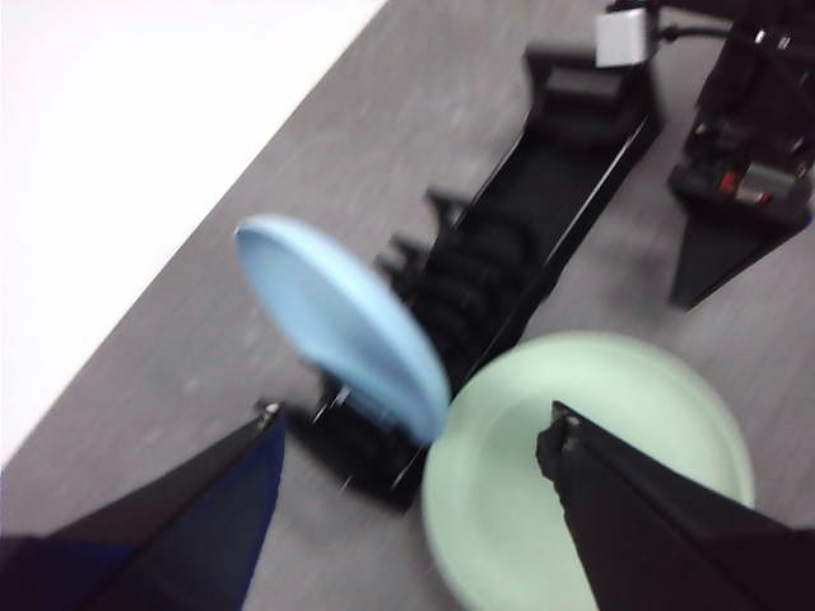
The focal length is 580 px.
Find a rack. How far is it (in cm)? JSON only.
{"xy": [560, 191], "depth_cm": 51.4}
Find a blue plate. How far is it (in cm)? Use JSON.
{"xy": [338, 325], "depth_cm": 46.6}
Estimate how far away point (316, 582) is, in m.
0.447
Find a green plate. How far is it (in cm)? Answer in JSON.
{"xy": [516, 509], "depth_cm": 40.5}
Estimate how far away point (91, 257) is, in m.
0.694
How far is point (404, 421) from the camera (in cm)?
42.8
